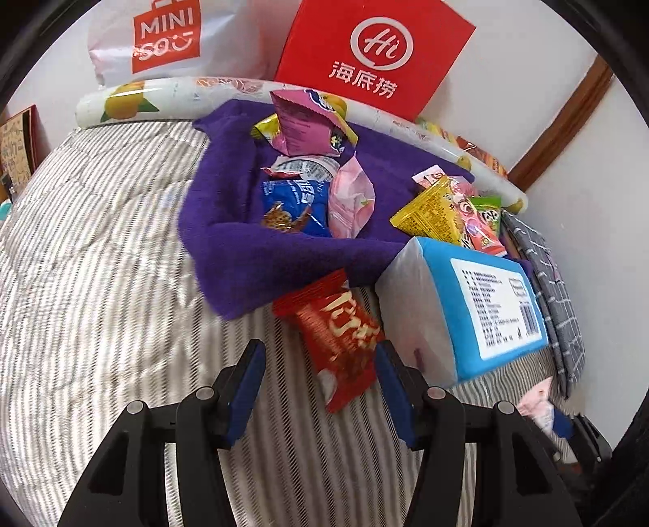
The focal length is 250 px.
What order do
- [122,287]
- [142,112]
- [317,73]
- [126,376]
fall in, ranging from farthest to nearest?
[317,73]
[142,112]
[122,287]
[126,376]

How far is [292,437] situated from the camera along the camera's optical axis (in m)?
0.111

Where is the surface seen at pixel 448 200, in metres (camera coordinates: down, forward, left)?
(-0.073, 0.194, -0.114)

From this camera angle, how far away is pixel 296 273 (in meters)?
0.138

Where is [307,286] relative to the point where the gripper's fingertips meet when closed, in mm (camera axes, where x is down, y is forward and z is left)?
(-32, 7, 7)

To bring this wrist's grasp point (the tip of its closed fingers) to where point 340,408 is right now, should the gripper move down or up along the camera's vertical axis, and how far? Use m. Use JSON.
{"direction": "down", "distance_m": 0.037}

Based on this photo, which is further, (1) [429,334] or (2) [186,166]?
(2) [186,166]

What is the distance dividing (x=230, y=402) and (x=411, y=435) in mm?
59

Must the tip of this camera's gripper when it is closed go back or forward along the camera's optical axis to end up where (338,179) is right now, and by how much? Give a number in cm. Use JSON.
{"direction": "forward", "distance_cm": 4.2}

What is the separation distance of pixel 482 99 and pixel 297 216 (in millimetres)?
555

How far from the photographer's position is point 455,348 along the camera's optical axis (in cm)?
10.7

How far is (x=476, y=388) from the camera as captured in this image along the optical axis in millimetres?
166

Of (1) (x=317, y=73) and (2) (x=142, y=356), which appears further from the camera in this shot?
(1) (x=317, y=73)

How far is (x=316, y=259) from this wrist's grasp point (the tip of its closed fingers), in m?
0.047

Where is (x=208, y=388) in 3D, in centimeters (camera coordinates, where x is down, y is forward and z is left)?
(3.7, 7.6, 3.9)

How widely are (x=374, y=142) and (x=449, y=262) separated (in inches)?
8.73

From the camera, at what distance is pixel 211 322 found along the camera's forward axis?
0.129 metres

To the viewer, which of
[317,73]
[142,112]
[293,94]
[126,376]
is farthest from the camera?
[317,73]

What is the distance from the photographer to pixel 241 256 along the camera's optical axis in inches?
4.61

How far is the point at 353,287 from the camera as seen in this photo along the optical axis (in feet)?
0.570

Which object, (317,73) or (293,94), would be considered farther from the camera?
(317,73)

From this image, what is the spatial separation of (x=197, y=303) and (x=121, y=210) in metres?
0.107

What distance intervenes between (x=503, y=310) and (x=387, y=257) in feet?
0.295

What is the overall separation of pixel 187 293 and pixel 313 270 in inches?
3.01

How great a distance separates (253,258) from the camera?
120 mm

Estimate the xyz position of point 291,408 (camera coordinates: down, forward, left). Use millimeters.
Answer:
(67, 120, 15)

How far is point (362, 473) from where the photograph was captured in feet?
0.358
